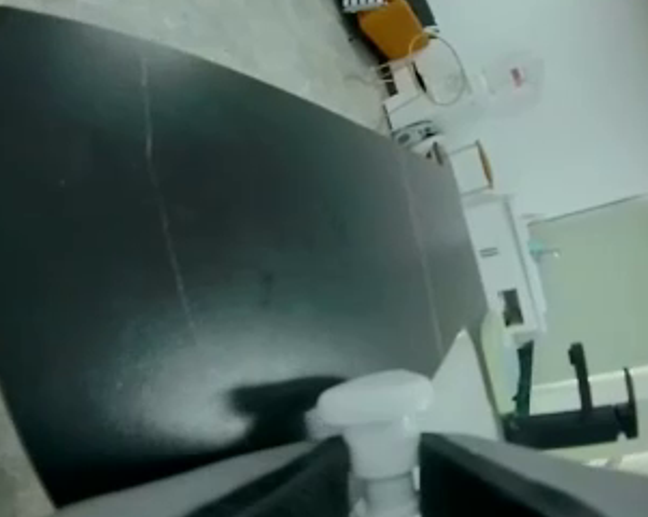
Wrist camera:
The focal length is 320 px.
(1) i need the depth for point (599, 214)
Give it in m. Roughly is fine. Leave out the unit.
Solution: 2.0
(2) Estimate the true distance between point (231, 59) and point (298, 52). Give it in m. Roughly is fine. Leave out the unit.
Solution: 0.6
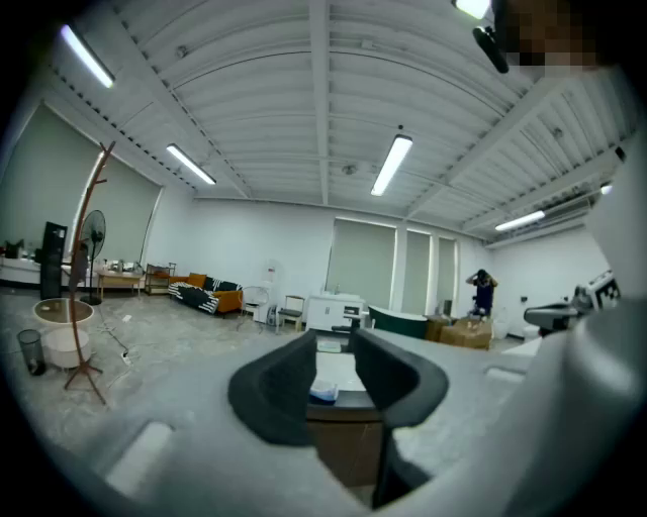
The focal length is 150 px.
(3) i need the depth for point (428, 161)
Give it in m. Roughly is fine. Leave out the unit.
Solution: 1.7
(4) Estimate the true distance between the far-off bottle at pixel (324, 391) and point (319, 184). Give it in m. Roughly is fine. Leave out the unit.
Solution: 3.0
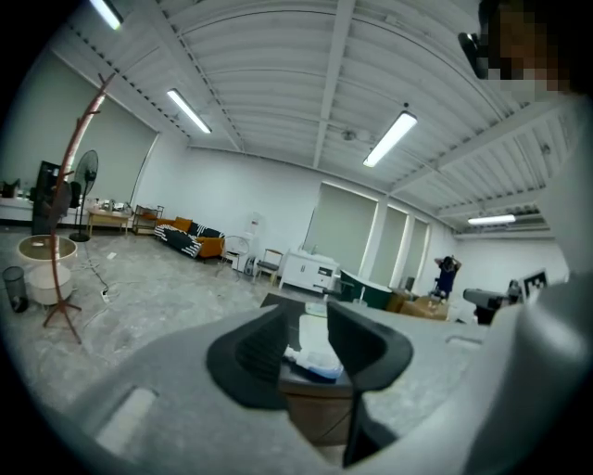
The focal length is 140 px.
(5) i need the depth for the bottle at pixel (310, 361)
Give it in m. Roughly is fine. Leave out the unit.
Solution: 0.3
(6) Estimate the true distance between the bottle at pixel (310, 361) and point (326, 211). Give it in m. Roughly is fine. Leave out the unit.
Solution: 3.1
